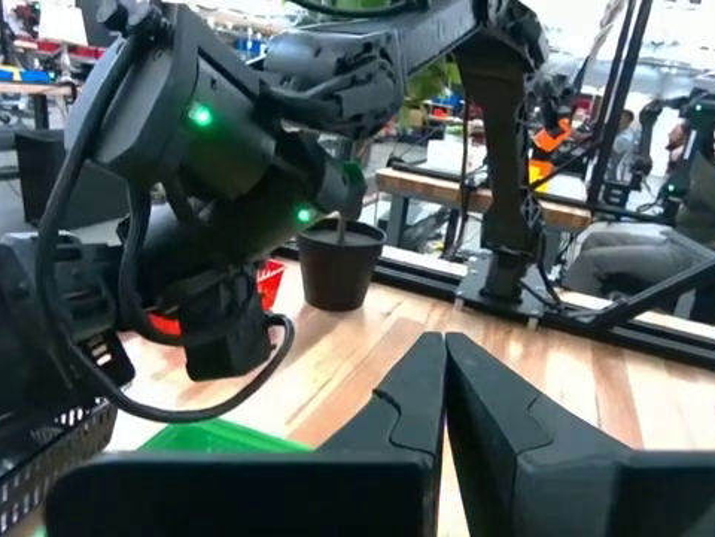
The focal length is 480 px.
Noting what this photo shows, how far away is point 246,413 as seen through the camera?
1.472 ft

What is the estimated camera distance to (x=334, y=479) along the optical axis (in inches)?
1.32

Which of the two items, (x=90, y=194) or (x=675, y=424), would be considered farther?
(x=90, y=194)

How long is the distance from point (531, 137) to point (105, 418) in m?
0.479

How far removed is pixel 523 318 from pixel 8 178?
3.554m

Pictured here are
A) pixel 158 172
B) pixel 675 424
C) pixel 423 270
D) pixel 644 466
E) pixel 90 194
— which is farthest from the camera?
pixel 90 194

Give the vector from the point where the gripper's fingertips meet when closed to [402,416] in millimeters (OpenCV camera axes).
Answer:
(-15, 0, -42)

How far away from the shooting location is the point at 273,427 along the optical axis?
435mm

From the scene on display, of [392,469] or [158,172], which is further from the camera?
[158,172]

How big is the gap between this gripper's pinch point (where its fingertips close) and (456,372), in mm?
25

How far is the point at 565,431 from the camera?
0.195 ft

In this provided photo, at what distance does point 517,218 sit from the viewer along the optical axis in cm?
64.6

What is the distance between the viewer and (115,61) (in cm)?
20.6

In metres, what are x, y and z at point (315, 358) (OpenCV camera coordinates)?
(-0.046, 0.101, 0.548)

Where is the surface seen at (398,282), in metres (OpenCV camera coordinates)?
(0.067, 0.023, 0.769)

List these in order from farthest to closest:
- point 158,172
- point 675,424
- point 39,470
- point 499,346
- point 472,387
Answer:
point 499,346, point 675,424, point 39,470, point 158,172, point 472,387

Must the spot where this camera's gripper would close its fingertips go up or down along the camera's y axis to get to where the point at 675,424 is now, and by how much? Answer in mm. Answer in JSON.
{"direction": "down", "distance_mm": 152}

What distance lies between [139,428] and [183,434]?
101 mm

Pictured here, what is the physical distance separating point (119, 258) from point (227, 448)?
0.151 metres

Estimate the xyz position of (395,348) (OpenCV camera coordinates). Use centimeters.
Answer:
(4.8, 9.8, 58.9)

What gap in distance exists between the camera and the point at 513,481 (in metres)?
0.059

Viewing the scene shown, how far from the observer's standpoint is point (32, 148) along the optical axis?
2.966 meters

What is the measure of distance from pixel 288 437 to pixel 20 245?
27.1 cm

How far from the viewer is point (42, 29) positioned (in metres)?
3.311

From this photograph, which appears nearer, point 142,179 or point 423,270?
point 142,179

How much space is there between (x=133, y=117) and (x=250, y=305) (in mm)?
113

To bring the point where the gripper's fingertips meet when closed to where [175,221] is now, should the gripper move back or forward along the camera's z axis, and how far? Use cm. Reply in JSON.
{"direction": "forward", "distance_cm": 12.9}
